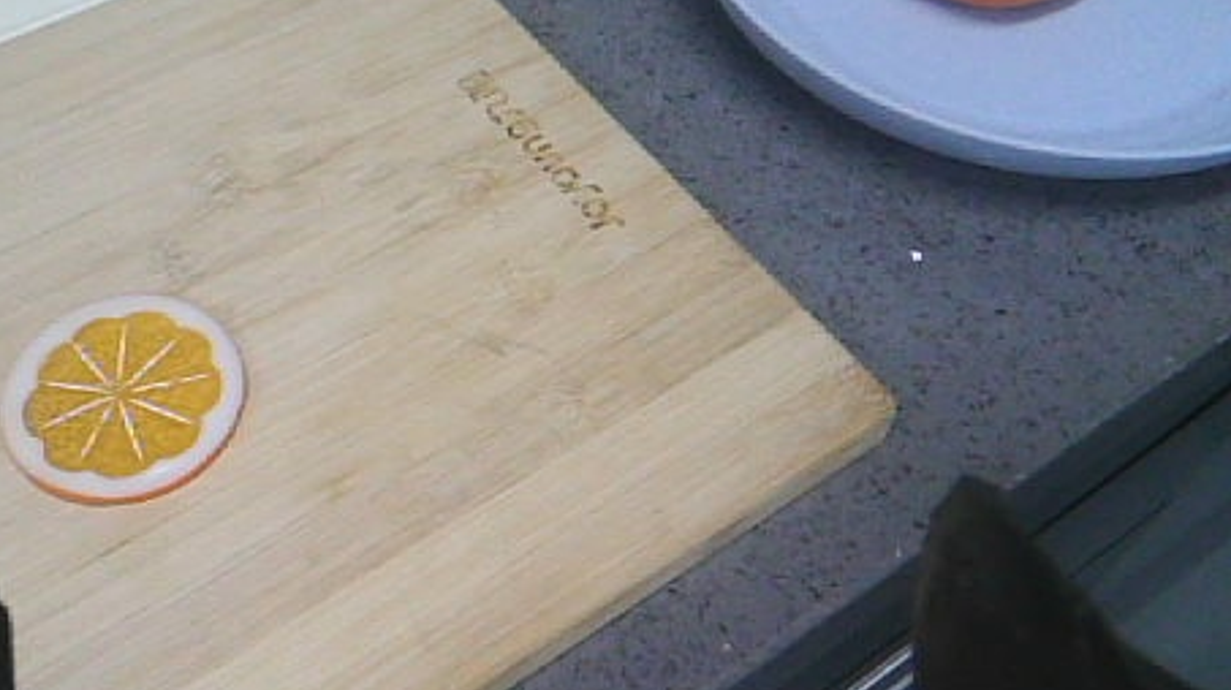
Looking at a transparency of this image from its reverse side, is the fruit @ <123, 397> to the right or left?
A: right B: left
A: right
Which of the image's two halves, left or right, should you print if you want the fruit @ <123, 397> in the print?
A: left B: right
A: left
